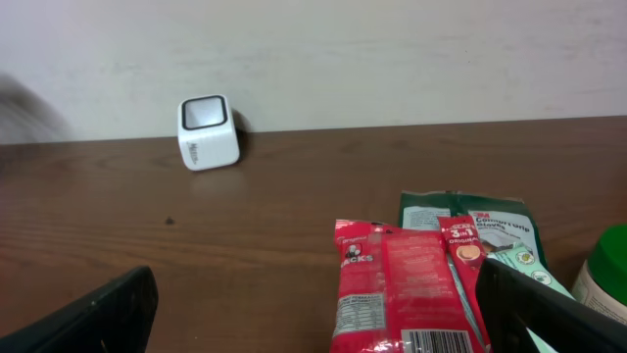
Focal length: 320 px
right of the claw: the red snack packet at (402, 288)? yes
How far laterally do the gripper fingers have to travel to be aligned with the green-capped bottle at (606, 270)? Answer in a sentence. The left/right gap between the gripper fingers and the green-capped bottle at (606, 270) measures 19.2 cm to the right.
Which way must you shift to be aligned with the white barcode scanner at (208, 132): left or right? Answer in a sentence. To center on the white barcode scanner at (208, 132), the arm must translate left.
camera to the green-capped bottle at (606, 270) distance pls
Answer in a sentence. The green-capped bottle at (606, 270) is at a depth of 20.5 cm.
how far forward along the gripper's pointing direction is the white barcode scanner at (208, 132) relative to the finger tips
Answer in a sentence. The fingertips would draw level with the white barcode scanner at (208, 132) after a forward move of 39.2 cm.
How far is the red snack packet at (402, 288) from where the picture was taken? Answer in a sentence. The red snack packet at (402, 288) appears at a camera distance of 24.4 cm.
